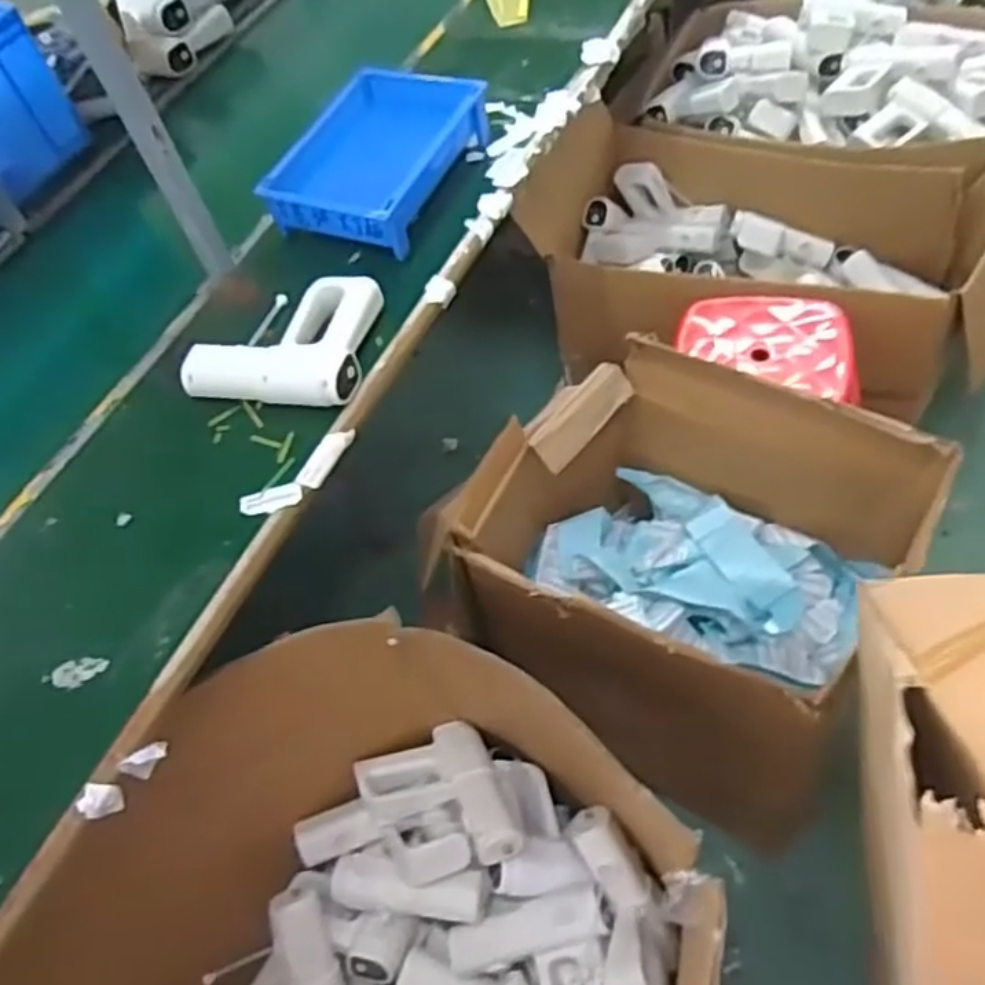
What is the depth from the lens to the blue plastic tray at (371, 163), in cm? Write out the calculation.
Edge pixels: (257, 194), (487, 86)
Real span across the line of sight: about 35.9 cm
Apparent span = sqrt((487 - 257)^2 + (194 - 86)^2) = 254 px
Focal length: about 860 px
Depth = focal length * real span / apparent span = 860 * 35.9 / 254 = 121.6 cm
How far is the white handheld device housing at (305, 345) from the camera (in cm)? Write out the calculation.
Edge pixels: (180, 369), (361, 369)
Real span across the line of sight: about 22.5 cm
Apparent span = 361 - 180 = 181 px
Depth = focal length * real span / apparent span = 860 * 22.5 / 181 = 106.9 cm
